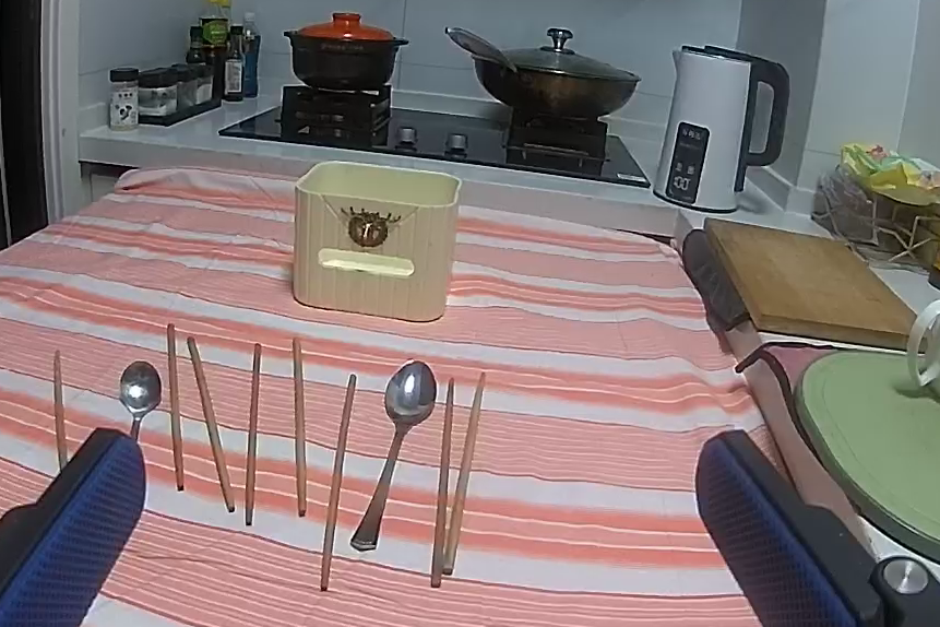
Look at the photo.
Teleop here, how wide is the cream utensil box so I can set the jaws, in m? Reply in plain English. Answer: That'd be about 0.159m.
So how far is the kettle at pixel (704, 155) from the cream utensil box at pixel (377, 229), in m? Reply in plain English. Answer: ~0.555m
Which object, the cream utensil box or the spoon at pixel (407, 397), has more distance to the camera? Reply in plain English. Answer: The cream utensil box sits farther back.
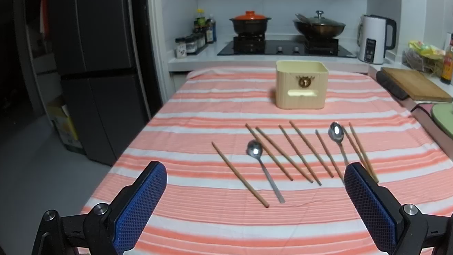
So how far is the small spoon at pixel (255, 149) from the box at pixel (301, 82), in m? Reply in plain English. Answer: ~0.267m
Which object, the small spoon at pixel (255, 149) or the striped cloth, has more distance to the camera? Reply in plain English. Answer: The small spoon sits farther back.
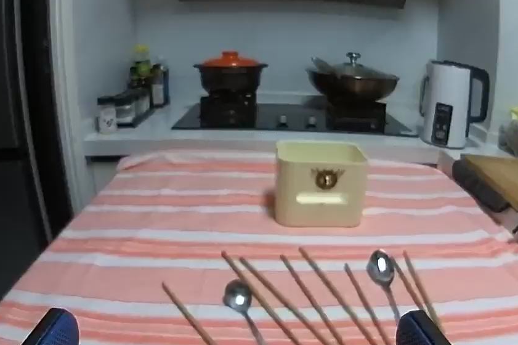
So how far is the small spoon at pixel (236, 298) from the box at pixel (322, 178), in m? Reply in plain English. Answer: ~0.273m
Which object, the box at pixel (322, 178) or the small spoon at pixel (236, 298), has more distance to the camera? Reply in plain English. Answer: The box sits farther back.
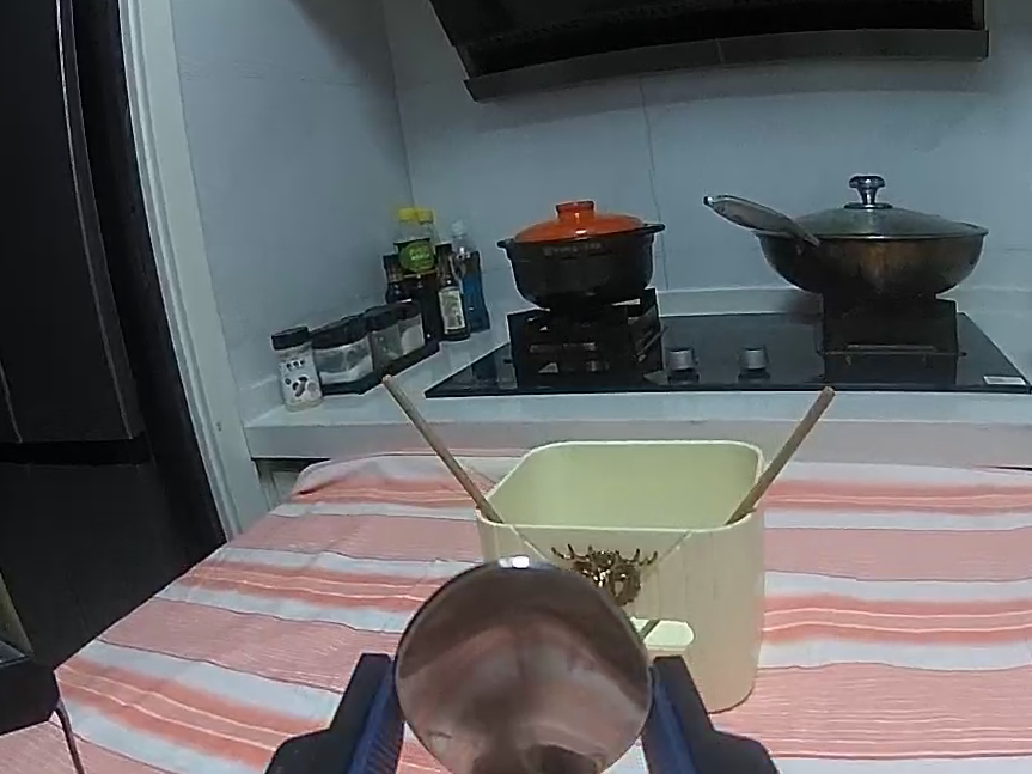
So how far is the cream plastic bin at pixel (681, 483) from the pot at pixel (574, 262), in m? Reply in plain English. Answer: ~0.565m
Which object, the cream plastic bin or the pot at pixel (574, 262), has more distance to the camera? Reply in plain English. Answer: The pot sits farther back.
